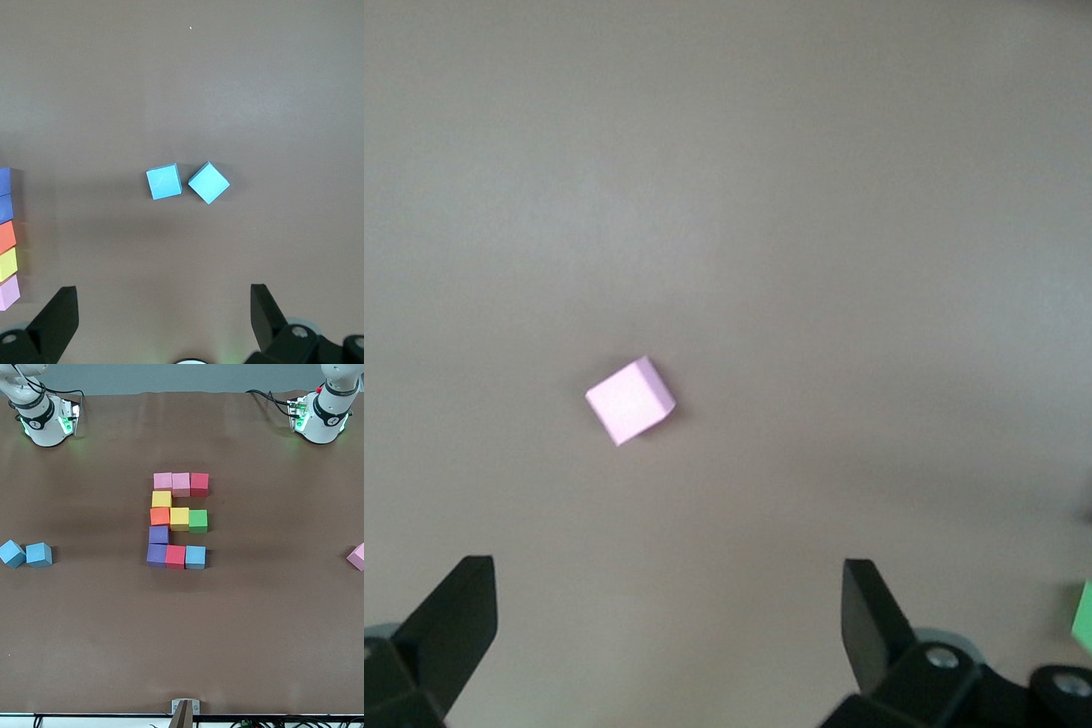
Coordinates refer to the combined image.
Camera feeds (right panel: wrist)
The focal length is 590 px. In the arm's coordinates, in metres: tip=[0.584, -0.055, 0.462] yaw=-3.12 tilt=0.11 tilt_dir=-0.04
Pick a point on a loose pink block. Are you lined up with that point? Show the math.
Loose pink block: at (629, 401)
Spot straight below the gripper: (743, 391)
Error right in the picture ≈ -0.109 m
Error up in the picture ≈ -0.001 m
Picture right, in the arm's axes = (cos(yaw), sin(yaw)) = (cos(-3.12), sin(-3.12)) = (-1.000, -0.022)
Picture up, in the arm's axes = (-sin(yaw), cos(yaw)) = (0.022, -1.000)
Move = error right * picture right + error up * picture up = -0.109 * (-1.000, -0.022) + (-0.001) * (0.022, -1.000) = (0.109, 0.003) m
New position = tip + move = (0.584, -0.055) + (0.109, 0.003) = (0.693, -0.052) m
Length of the move = sqrt(0.109^2 + 0.003^2) = 0.109 m
Lined up (within 0.02 m)? 0.109 >= 0.02, so no
